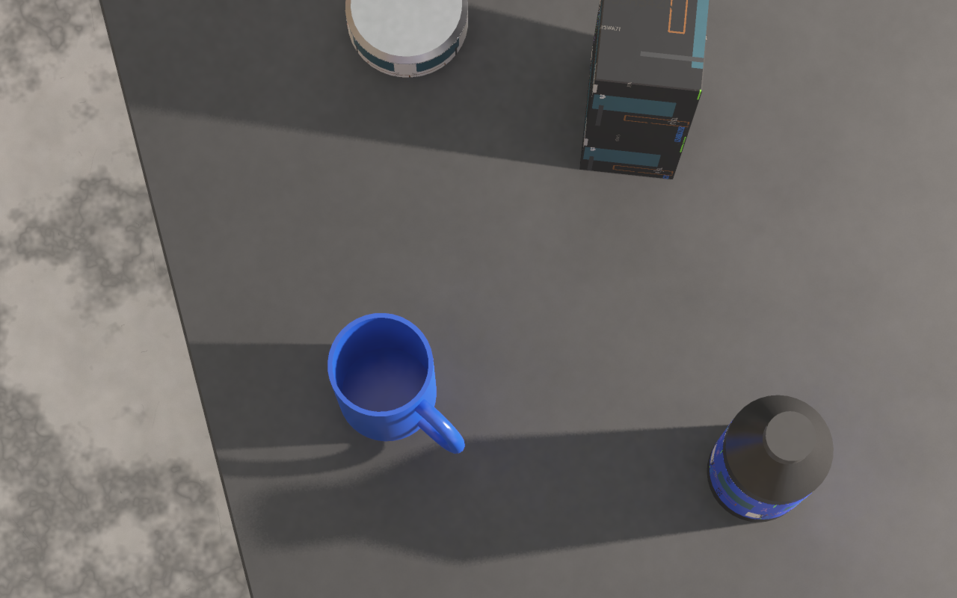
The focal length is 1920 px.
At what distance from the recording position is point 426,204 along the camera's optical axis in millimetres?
1329

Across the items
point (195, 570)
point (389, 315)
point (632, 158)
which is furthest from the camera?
point (195, 570)

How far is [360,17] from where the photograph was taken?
1.324m

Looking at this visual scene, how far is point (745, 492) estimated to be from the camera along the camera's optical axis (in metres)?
1.193

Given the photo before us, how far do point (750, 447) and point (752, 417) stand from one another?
0.067ft

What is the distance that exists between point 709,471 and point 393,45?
36.1 cm

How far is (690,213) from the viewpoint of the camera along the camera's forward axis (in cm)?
132.7

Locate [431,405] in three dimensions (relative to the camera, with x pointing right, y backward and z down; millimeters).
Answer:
(-30, -1214, 67)

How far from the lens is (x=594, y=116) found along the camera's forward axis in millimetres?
1224

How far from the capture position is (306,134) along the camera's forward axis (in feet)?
4.398

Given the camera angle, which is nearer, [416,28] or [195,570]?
[416,28]

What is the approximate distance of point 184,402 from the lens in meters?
2.002

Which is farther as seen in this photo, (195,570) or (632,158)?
(195,570)

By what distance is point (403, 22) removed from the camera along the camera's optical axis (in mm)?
1323

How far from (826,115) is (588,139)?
0.188 meters

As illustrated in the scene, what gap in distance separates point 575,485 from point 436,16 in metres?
0.336

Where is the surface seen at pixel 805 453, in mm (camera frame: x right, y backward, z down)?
(194, -1141, 92)

